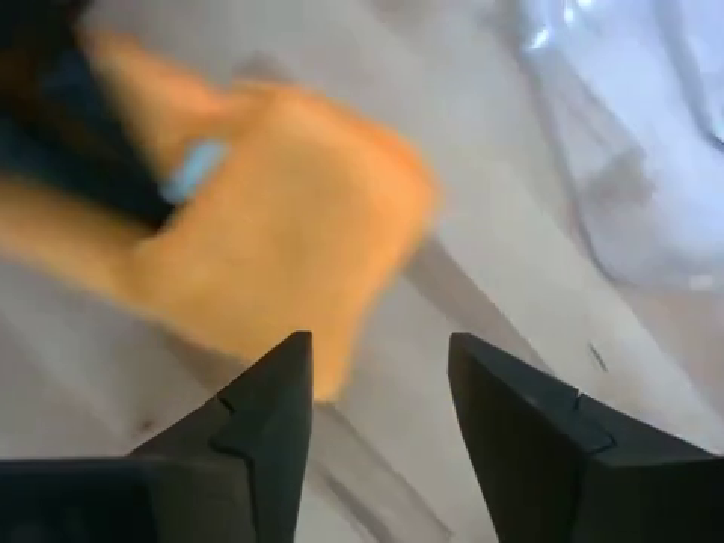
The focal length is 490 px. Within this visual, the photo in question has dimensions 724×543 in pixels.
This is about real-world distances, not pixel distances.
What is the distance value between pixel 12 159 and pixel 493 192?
0.544 feet

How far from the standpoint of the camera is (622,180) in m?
0.22

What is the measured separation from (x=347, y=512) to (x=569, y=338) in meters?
0.11

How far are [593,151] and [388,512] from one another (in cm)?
17.1

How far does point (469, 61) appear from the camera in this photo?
20.5cm

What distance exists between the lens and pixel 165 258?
0.14 metres

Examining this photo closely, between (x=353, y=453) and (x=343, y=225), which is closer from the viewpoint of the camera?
(x=343, y=225)

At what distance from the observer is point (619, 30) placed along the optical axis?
8.77 inches

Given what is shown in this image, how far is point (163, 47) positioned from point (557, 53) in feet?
0.53

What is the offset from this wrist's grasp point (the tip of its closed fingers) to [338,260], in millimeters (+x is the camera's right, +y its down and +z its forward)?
(-15, -22, 35)

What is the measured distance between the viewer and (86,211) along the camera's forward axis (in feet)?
0.51

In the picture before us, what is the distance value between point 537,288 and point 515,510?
13.8cm

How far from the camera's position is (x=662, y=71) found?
8.90 inches

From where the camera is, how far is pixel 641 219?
0.22 m

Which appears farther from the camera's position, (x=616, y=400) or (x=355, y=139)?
(x=616, y=400)

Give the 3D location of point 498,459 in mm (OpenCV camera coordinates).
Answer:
(23, 31, 82)

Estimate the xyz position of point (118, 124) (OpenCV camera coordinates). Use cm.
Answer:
(-7.2, -4.3, 14.2)

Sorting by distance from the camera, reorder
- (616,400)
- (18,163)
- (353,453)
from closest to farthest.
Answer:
(18,163) → (353,453) → (616,400)

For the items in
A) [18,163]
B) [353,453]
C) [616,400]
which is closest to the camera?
[18,163]

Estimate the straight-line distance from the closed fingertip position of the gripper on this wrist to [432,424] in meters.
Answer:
0.09

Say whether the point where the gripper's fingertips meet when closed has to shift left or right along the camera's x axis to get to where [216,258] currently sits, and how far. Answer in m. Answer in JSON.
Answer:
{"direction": "left", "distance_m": 0.051}

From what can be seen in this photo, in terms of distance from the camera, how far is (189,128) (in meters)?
0.15

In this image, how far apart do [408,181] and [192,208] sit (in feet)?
0.21

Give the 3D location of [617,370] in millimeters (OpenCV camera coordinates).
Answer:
(107, 42, 208)

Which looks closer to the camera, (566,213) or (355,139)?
(355,139)

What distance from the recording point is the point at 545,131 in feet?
0.69

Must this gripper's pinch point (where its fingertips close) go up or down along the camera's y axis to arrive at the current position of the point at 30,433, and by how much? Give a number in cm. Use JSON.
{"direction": "down", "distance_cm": 3.5}
